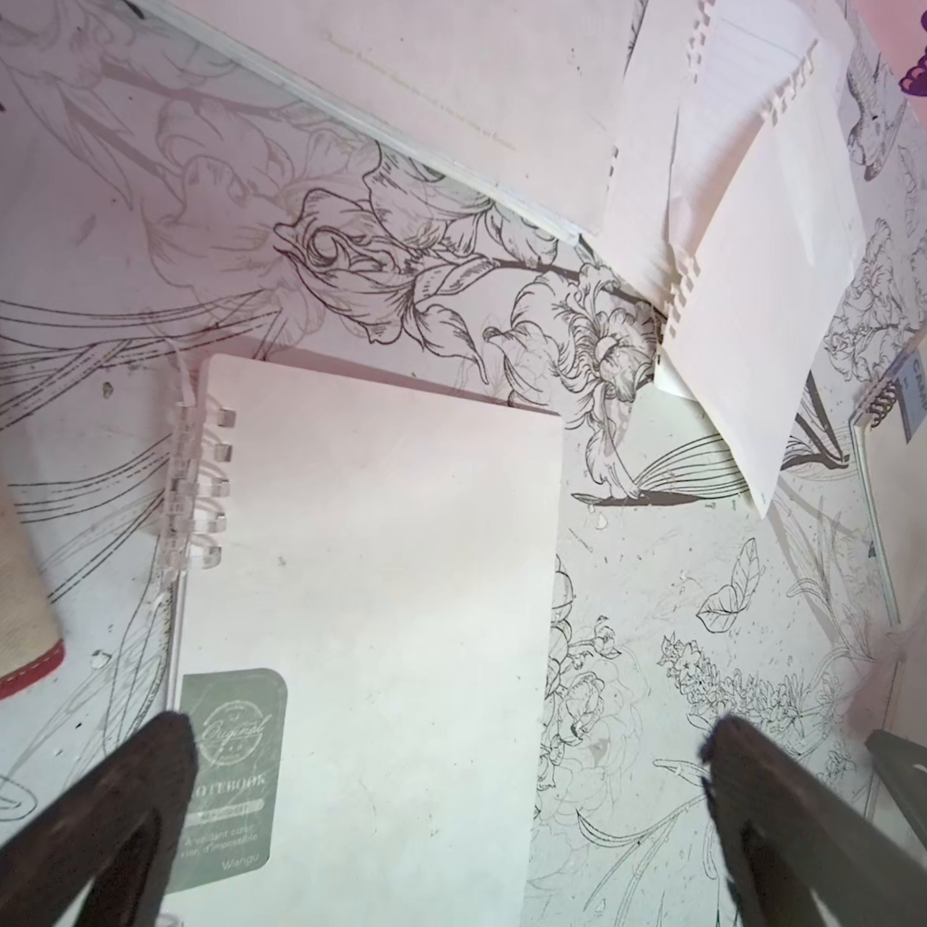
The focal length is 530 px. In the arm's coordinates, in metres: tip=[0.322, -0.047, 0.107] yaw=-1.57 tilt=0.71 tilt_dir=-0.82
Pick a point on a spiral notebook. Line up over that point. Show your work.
Spiral notebook: pixel (365, 503)
Going straight down, the gripper lands at: (301, 609)
Offset right in the picture: about 0.022 m
Offset up in the picture: about 0.032 m
Picture right, in the arm's axes = (cos(yaw), sin(yaw)) = (cos(-1.57), sin(-1.57)) = (0.001, -1.000)
Picture up, in the arm's axes = (-sin(yaw), cos(yaw)) = (1.000, 0.001)
Move = offset right * picture right + offset up * picture up = 0.022 * (0.001, -1.000) + 0.032 * (1.000, 0.001) = (0.032, -0.022) m
New position = tip + move = (0.322, -0.047) + (0.032, -0.022) = (0.354, -0.069) m
Length of the move = sqrt(0.032^2 + (-0.022)^2) = 0.039 m
Lined up before the move (within 0.02 m)? 0.039 >= 0.02, so no
